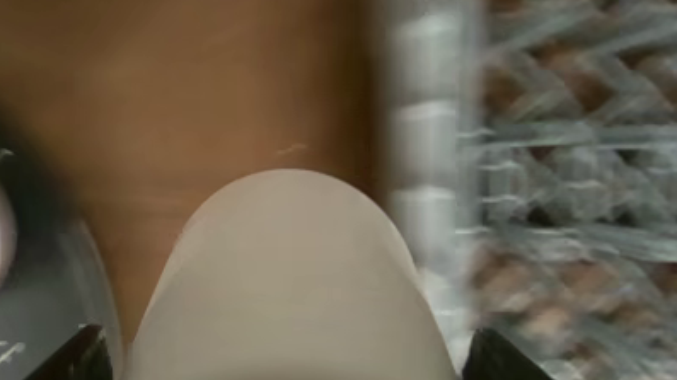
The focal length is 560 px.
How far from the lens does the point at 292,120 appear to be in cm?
32.9

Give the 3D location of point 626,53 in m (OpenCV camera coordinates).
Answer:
(0.167, -0.080, 0.333)

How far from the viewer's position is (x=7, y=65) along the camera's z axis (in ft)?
1.001

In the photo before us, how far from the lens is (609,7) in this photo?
330 millimetres

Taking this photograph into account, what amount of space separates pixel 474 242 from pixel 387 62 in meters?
0.118

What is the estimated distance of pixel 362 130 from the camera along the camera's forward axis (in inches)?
13.15

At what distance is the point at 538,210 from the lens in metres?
0.331

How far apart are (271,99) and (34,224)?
0.157m

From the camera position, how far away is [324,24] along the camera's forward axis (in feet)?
1.076

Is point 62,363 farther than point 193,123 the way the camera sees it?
No

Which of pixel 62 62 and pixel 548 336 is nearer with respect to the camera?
pixel 62 62

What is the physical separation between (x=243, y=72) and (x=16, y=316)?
0.642 ft

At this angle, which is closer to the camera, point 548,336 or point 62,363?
point 62,363

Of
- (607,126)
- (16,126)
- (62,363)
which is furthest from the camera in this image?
(607,126)

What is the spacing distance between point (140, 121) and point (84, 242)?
78mm

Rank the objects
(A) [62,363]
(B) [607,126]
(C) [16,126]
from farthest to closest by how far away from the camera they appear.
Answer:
(B) [607,126], (C) [16,126], (A) [62,363]

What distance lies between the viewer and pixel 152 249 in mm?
322

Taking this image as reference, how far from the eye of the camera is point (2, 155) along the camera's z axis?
0.999ft

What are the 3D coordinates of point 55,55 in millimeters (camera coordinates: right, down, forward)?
(-168, -79, 308)

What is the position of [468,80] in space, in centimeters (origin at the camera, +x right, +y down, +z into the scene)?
(7.3, -6.3, 32.2)

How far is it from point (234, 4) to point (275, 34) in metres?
0.031

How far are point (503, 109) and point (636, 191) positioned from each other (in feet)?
0.292

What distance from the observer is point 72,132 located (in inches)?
12.29
